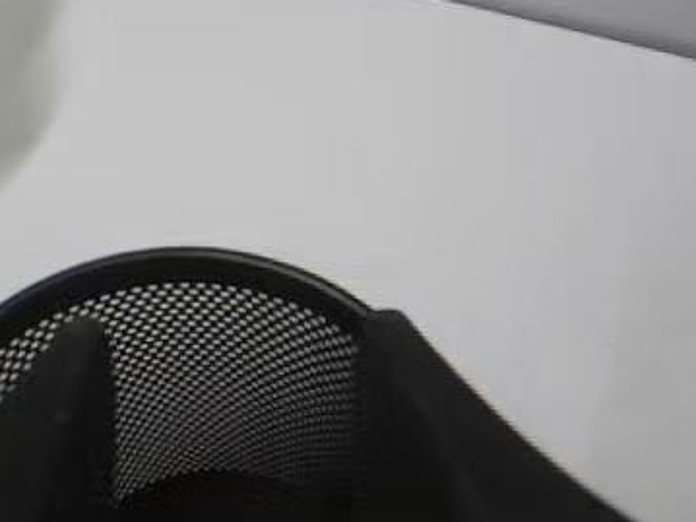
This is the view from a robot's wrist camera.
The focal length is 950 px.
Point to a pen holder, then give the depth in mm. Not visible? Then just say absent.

[204, 326], 162 mm

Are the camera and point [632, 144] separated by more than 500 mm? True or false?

false

